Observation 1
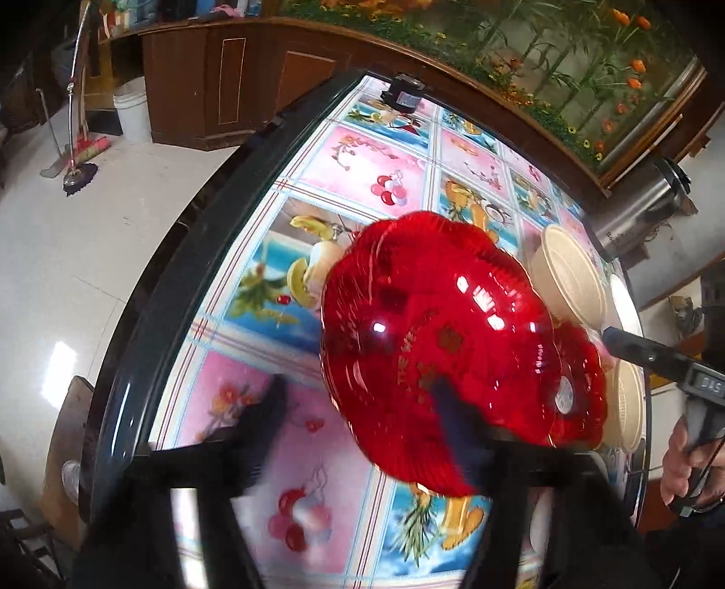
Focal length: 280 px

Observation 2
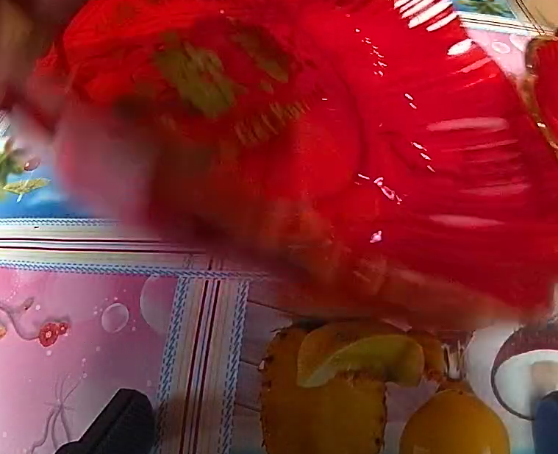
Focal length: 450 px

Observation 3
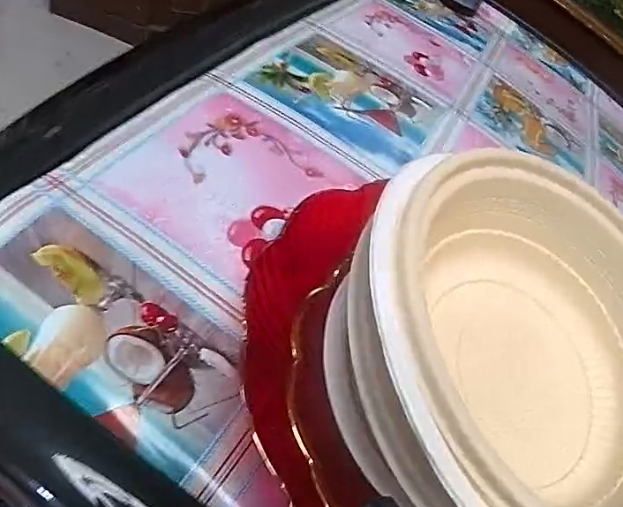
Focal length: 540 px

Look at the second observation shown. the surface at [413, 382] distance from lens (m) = 0.11
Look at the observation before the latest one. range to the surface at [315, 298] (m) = 0.13
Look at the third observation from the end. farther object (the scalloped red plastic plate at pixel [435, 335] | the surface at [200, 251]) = scalloped red plastic plate at pixel [435, 335]
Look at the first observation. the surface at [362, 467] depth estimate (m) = 0.16
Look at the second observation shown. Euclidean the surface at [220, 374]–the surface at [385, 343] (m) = 0.05
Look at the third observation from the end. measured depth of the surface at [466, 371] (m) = 0.22
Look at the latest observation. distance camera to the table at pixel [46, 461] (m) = 0.17
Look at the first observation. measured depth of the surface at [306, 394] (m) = 0.17
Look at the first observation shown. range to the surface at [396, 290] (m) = 0.22
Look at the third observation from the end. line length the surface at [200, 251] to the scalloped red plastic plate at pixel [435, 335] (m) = 0.20
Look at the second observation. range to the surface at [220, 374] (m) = 0.12
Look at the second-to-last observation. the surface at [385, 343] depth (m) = 0.12
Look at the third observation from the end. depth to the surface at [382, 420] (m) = 0.18
